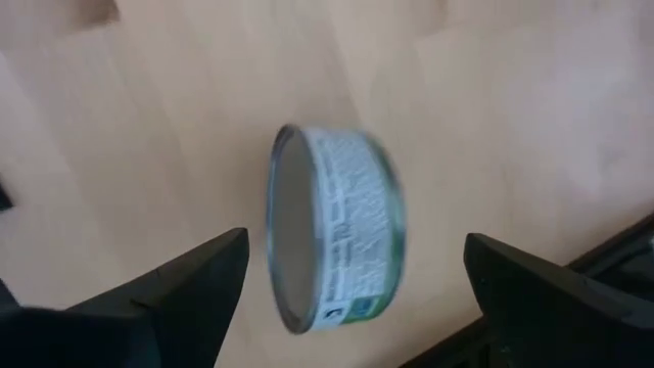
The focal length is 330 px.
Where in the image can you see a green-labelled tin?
(332,240)

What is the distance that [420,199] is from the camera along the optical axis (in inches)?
8.72

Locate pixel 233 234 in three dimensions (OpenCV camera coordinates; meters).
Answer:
(-0.028, 0.014, 0.097)

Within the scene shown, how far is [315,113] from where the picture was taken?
0.185 m

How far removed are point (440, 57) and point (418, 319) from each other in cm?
18.1

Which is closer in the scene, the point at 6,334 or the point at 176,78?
the point at 6,334

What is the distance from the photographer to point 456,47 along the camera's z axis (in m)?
0.208

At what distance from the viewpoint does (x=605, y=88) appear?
0.261 m

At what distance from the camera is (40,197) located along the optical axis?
5.82 inches

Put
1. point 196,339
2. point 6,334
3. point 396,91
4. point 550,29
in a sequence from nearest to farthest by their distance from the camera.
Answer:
point 6,334 < point 196,339 < point 396,91 < point 550,29

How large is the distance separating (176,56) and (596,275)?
325 mm

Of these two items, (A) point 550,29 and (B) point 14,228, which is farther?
(A) point 550,29

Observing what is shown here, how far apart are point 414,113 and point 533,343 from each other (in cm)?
15.5

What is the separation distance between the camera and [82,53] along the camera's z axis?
14.3 centimetres

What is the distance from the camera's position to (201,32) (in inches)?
6.18

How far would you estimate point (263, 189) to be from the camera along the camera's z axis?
18.2 cm

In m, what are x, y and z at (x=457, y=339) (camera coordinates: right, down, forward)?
(0.097, 0.116, 0.248)

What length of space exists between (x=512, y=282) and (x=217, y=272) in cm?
7.4
